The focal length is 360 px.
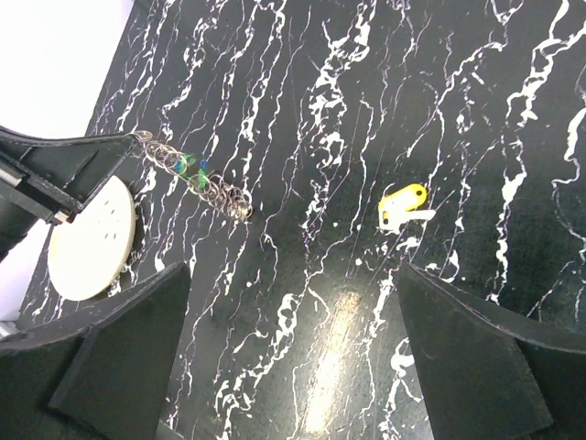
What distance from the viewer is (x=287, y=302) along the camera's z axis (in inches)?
15.57

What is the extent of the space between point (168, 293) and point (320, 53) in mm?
415

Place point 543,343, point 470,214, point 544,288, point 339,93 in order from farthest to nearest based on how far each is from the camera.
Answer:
point 339,93, point 470,214, point 544,288, point 543,343

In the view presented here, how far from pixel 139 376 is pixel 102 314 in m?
0.02

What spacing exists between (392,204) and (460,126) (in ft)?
0.33

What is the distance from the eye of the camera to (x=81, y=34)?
0.70 meters

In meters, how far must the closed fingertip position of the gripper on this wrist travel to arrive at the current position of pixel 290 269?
0.26

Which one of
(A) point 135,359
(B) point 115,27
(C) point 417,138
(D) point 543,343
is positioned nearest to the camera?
(D) point 543,343

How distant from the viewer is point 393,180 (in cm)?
36.9

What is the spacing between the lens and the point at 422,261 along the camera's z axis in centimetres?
33.8

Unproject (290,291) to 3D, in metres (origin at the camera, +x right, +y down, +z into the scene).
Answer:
(-0.006, 0.075, 0.396)

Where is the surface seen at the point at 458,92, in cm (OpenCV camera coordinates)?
(16.3, -13.2, 35.8)

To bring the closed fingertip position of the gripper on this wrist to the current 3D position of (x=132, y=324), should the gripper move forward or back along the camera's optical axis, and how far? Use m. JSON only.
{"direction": "back", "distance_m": 0.053}

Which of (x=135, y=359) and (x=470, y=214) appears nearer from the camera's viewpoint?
(x=135, y=359)

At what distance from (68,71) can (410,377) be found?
2.596 ft

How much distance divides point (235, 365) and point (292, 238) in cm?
15.8

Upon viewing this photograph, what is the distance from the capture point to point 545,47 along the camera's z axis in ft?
1.08

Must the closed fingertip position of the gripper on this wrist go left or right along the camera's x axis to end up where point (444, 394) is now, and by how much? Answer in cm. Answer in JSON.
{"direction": "right", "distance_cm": 4.4}

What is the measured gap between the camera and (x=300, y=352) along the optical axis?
0.38m

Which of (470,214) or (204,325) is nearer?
(470,214)

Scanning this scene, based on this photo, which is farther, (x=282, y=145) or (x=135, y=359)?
(x=282, y=145)

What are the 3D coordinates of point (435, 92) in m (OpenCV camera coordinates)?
(0.144, -0.137, 0.370)

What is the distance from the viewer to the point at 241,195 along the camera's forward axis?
1.512ft

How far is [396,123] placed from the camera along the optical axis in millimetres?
383

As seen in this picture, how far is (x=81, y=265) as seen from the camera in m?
0.58

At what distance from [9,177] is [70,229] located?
364 mm

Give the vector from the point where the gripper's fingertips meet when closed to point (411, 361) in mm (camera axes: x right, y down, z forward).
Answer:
(106, 105, 173)
